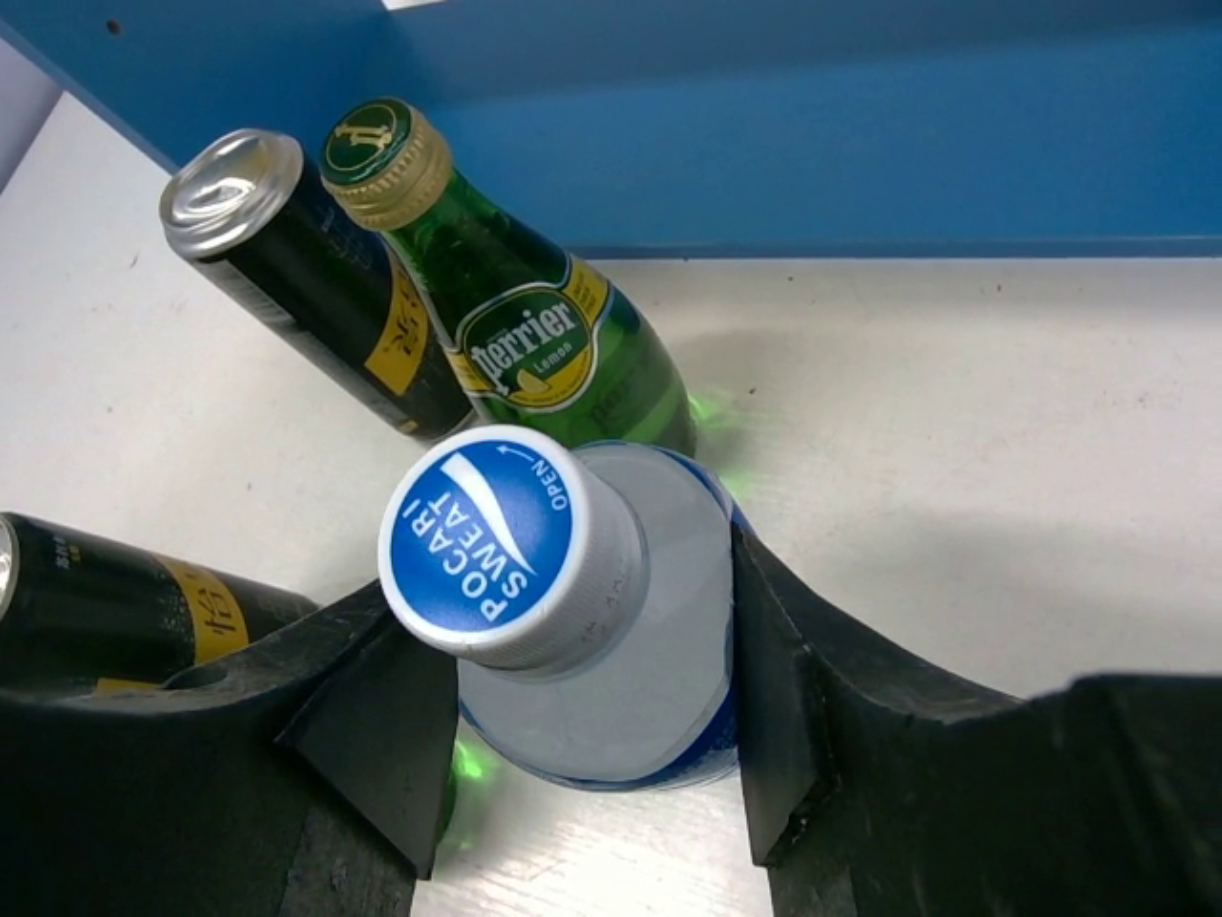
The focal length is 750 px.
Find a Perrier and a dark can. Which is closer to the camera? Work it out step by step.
Perrier: pixel (554, 354), depth ≈ 21.8 cm
Dark can: pixel (252, 218), depth ≈ 24.4 cm
Comparison: 21.8 < 24.4
Closer to the camera: Perrier
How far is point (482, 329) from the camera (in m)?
0.208
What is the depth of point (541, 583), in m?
0.086
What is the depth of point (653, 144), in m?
0.384
